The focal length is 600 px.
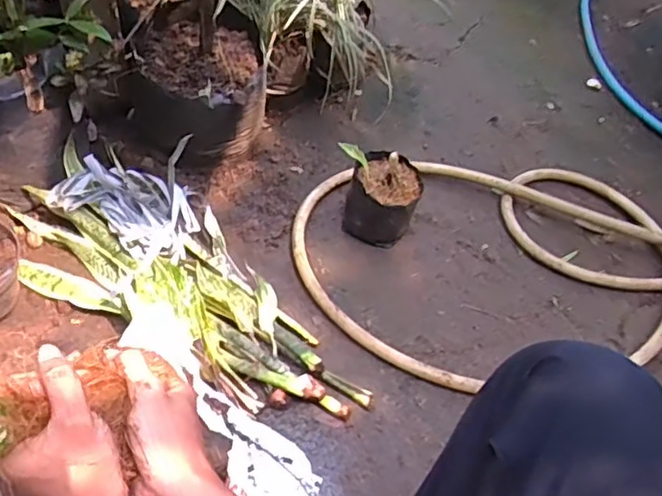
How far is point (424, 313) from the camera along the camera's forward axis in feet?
3.166

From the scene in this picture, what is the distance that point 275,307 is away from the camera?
0.887 metres

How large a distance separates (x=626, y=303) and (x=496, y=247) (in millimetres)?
221

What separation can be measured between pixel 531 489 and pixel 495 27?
4.124 ft

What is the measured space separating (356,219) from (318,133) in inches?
9.91

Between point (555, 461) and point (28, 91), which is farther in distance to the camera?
point (28, 91)

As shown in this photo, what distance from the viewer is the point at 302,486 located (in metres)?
0.747

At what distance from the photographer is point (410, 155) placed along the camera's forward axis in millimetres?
1176

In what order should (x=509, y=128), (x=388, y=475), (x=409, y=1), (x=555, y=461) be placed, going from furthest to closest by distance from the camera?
(x=409, y=1), (x=509, y=128), (x=388, y=475), (x=555, y=461)

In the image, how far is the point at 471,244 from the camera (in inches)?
41.50

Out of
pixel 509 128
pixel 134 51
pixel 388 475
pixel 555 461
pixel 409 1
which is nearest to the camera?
pixel 555 461

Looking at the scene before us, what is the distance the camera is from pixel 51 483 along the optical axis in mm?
369

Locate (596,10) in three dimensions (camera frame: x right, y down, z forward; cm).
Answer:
(66.8, -60.1, 157.6)

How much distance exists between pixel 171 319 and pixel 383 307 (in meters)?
0.335

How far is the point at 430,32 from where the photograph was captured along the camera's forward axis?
1413 mm

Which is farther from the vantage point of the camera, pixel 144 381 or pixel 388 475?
pixel 388 475

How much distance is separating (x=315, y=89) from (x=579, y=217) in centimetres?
54.4

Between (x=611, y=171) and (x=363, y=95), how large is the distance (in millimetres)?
538

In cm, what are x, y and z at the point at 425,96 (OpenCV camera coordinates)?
(19.3, -31.3, 125.7)

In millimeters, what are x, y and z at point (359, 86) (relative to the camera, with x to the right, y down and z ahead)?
(54, -319, 1196)

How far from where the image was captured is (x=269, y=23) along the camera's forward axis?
1082 mm

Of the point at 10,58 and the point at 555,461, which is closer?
the point at 555,461

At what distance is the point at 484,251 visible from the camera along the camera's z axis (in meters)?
1.049
